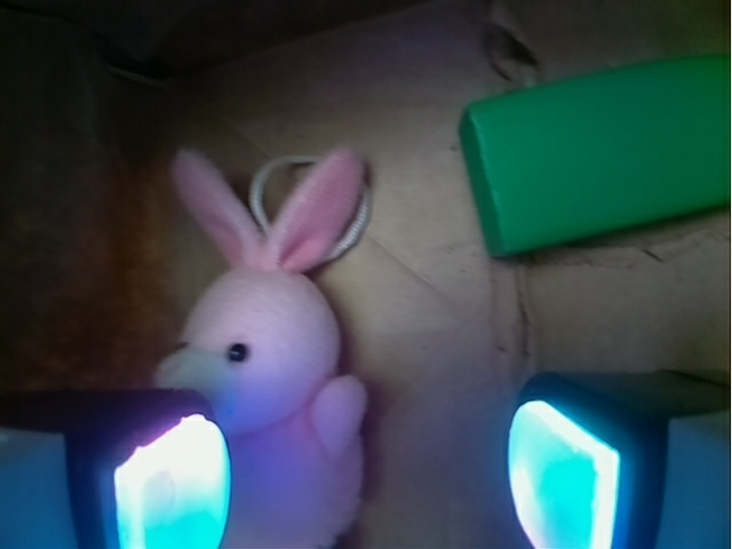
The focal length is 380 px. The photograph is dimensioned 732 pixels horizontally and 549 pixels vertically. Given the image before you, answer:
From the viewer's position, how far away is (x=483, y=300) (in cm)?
8.7

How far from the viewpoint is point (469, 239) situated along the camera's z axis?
0.088 m

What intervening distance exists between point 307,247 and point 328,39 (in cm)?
5.7

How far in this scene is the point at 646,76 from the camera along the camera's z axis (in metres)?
0.066

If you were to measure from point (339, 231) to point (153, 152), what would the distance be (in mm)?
60

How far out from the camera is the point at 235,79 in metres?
0.104

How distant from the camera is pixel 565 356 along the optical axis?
0.271ft

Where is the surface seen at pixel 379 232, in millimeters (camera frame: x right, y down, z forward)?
(8, -12, 94)

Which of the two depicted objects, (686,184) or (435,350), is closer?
(686,184)

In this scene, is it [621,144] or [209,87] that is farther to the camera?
[209,87]

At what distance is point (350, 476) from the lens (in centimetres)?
8.2

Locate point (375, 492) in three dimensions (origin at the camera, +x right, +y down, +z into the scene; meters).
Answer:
(0.007, 0.054, 0.093)

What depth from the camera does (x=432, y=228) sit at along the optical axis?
9.0cm

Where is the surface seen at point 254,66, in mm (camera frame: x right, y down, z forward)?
(-26, -59, 103)

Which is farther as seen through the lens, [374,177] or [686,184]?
[374,177]

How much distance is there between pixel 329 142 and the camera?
97mm

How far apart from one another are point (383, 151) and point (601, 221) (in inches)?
1.99

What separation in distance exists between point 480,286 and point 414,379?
0.027m

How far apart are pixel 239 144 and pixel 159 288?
4.6 cm

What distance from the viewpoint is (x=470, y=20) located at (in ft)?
0.288

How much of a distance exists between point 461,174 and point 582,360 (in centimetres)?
5.0
